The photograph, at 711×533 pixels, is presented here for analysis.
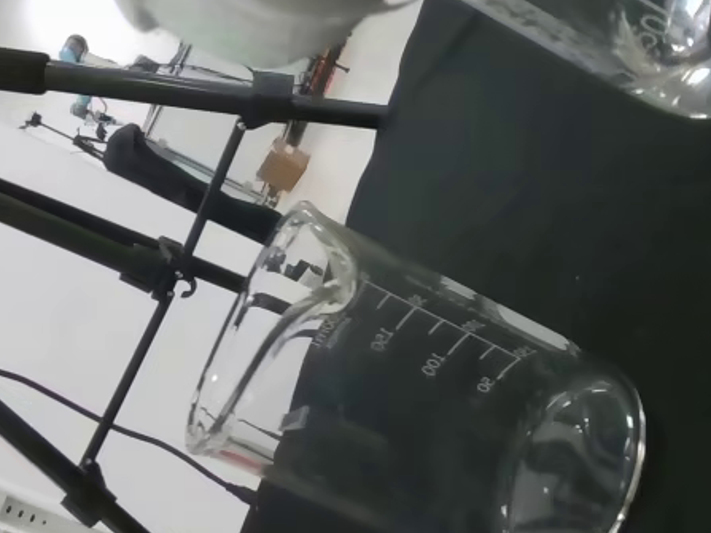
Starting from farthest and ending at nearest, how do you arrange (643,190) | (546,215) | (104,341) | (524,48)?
(104,341), (524,48), (546,215), (643,190)

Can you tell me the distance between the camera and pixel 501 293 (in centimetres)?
36.0

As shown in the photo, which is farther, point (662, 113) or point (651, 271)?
point (662, 113)

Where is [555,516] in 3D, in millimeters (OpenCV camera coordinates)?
(49, 61, 240)

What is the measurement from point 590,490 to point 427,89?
399 millimetres

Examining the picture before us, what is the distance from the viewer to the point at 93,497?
0.707 m

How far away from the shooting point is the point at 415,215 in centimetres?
50.3

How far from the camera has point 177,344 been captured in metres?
2.162

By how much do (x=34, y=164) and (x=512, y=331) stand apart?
2.945 metres

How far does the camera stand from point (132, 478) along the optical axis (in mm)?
1972

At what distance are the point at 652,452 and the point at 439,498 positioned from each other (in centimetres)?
5.3

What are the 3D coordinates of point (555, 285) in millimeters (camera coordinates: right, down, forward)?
(66, 6, 322)

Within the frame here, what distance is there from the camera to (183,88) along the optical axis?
2.299 ft

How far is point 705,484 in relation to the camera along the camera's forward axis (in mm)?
216

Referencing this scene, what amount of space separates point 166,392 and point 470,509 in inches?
75.76

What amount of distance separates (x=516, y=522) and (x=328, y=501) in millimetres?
46

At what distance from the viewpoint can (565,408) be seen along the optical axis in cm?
24.4

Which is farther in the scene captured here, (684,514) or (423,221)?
(423,221)

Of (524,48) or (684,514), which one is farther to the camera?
(524,48)

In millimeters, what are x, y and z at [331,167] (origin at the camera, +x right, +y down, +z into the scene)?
(-122, -505, 4938)

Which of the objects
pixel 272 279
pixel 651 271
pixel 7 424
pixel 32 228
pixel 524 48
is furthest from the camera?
pixel 32 228

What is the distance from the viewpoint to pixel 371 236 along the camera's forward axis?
563mm

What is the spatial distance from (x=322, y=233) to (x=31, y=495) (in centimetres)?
218.7
